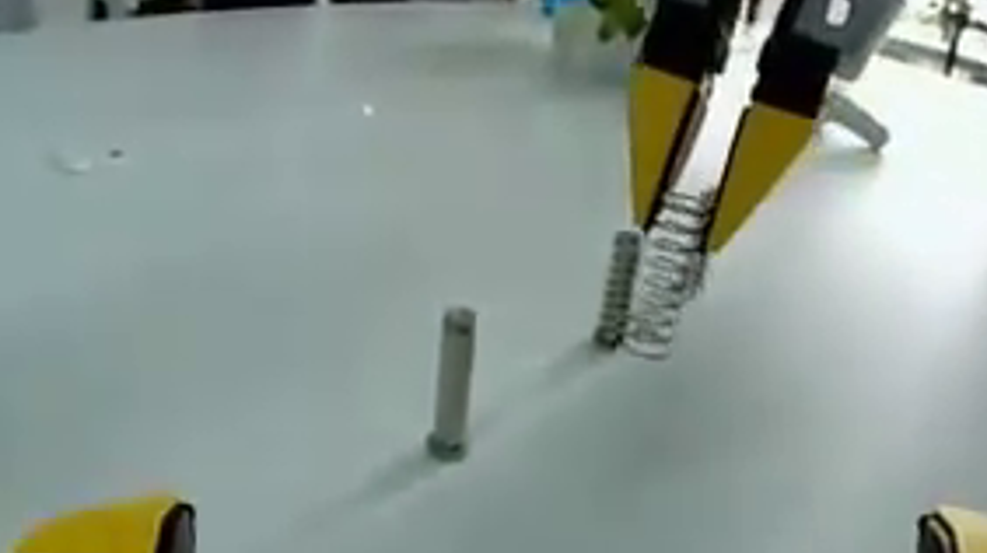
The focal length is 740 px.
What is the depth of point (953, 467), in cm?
27.7
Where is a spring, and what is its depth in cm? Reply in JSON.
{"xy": [670, 271], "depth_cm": 21.9}
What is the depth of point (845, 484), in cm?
26.4
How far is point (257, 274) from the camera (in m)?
0.356
